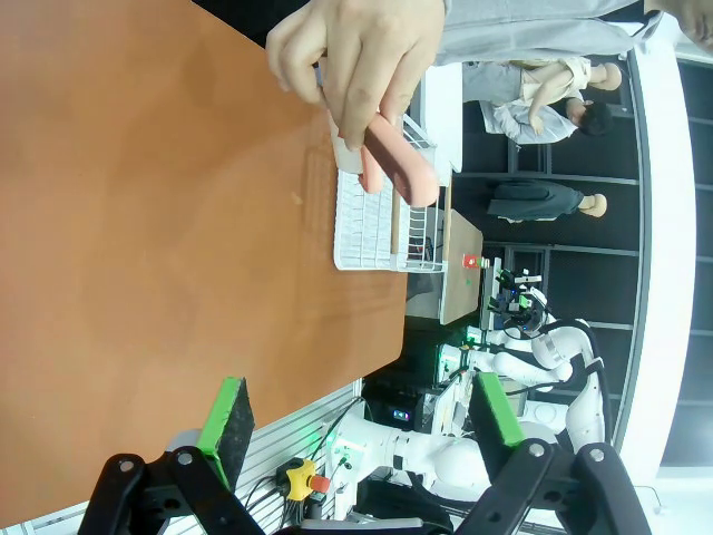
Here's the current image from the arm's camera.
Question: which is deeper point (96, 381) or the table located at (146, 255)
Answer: The table located at (146, 255).

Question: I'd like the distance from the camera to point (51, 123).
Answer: 28.0 centimeters.

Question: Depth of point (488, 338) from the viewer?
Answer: 282.6 centimeters.

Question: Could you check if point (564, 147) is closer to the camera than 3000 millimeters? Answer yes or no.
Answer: No.

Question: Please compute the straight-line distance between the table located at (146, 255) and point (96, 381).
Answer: 14.9 centimeters.

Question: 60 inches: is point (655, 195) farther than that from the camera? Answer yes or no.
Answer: Yes.

